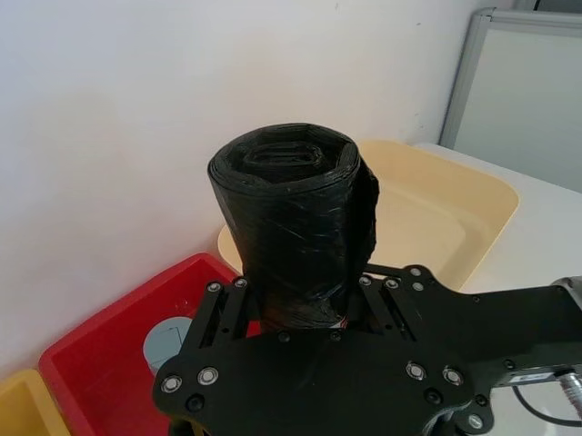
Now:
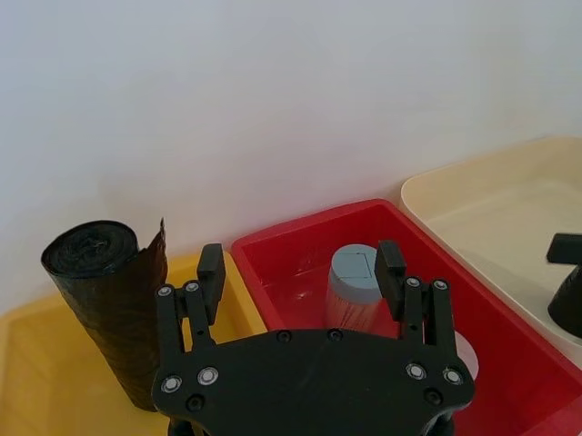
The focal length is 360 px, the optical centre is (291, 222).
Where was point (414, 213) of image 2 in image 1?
[229, 263]
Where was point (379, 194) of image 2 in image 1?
[198, 249]
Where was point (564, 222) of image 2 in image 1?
[379, 217]
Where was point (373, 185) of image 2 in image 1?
[190, 242]
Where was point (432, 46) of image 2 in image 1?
[195, 109]
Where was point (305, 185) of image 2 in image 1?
[110, 269]
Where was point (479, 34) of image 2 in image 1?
[241, 86]
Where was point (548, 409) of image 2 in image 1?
hidden
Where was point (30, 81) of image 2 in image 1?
out of view
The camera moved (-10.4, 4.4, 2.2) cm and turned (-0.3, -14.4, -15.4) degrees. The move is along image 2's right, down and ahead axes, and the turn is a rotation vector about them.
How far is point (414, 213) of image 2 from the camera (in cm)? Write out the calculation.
Match in image 1: (229, 263)
Lens distortion: small
Without the rotation = (229, 263) rotated by (0.3, 14.4, 15.4) degrees = (311, 255)
Parallax in x = 311 - 414 = -103 px
Pixels from centre = 311 - 291 = 20 px
Depth = (focal length · move right - pixels from centre · move ahead) / parallax = (360 · (-10.4) - 20 · 2.2) / (-103) = (-3744 - 44) / (-103) = -3788 / (-103) = 36.8 cm
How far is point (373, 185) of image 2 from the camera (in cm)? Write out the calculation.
Match in image 1: (190, 242)
Lens distortion: small
Without the rotation = (190, 242) rotated by (0.3, 14.4, 15.4) degrees = (281, 225)
Parallax in x = 281 - 373 = -92 px
Pixels from centre = 281 - 291 = -10 px
Depth = (focal length · move right - pixels from centre · move ahead) / parallax = (360 · (-10.4) - (-10) · 2.2) / (-92) = (-3744 - (-22)) / (-92) = -3722 / (-92) = 40.5 cm
